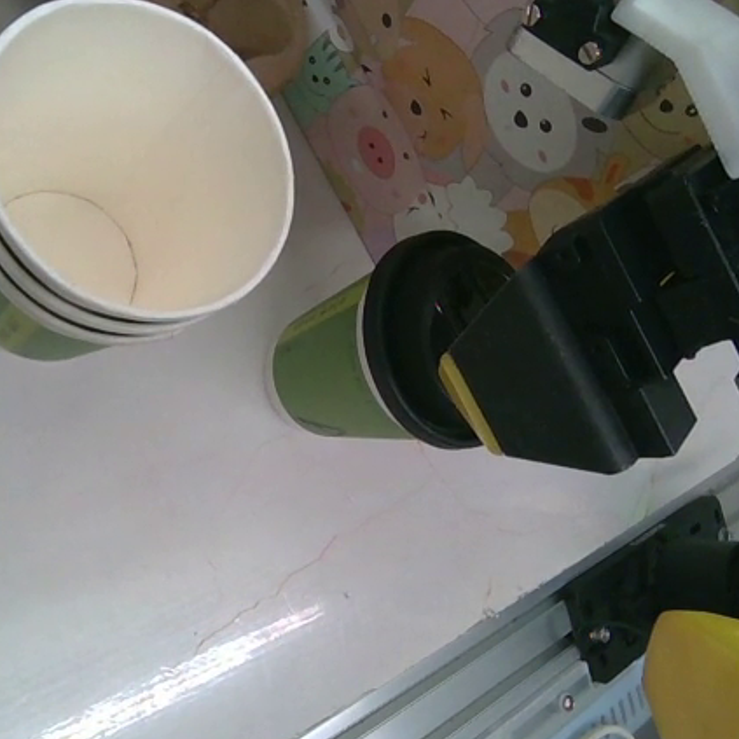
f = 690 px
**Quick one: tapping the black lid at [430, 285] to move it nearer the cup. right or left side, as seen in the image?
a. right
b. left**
a

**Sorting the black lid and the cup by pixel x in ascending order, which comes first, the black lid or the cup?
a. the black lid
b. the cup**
b

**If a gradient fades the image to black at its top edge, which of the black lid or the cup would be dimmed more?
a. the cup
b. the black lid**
a

